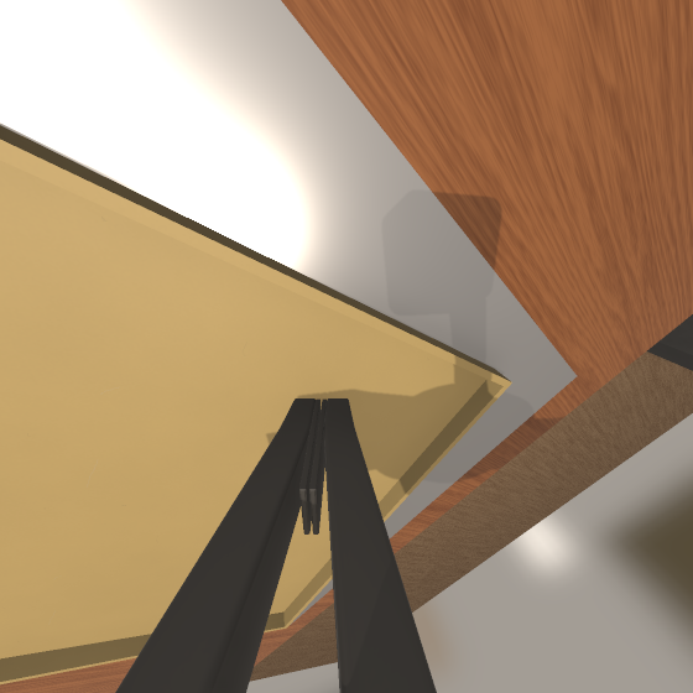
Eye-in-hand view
Based on this photo, what's the distance between the surface at <683, 125> and the tray located at <172, 406>? Measure in inches. Format: JSON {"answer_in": 8.3}
need distance the surface at <658, 314> to the surface at <543, 246>
Measure in inches. Format: JSON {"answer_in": 4.5}
Please tell me the depth of the tray located at <172, 406> as seen from the camera. Measure in inches. Format: JSON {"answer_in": 3.7}
